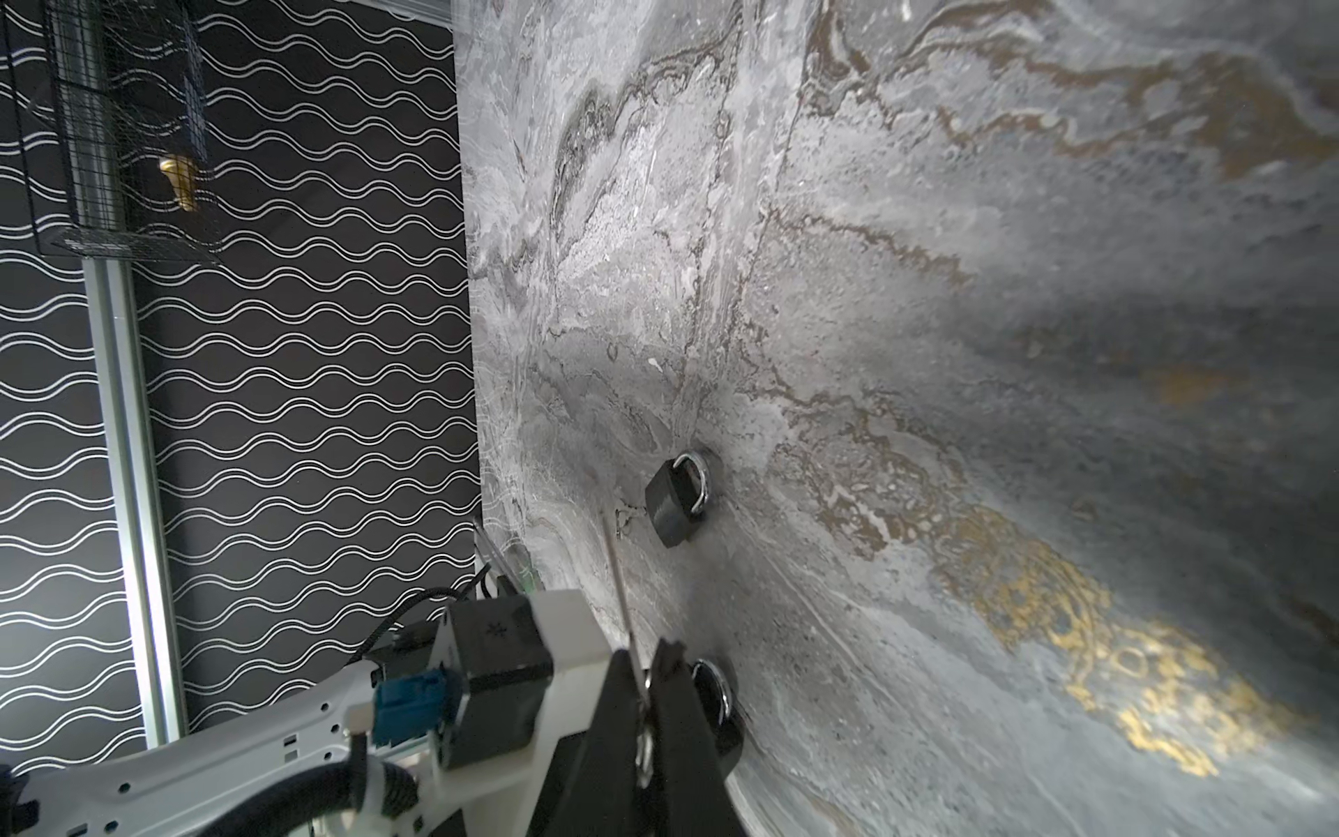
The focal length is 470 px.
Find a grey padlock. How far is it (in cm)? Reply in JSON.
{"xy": [676, 501], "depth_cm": 21.7}
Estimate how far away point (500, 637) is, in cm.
12.9
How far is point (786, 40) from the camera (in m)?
0.159
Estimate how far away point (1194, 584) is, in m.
0.087
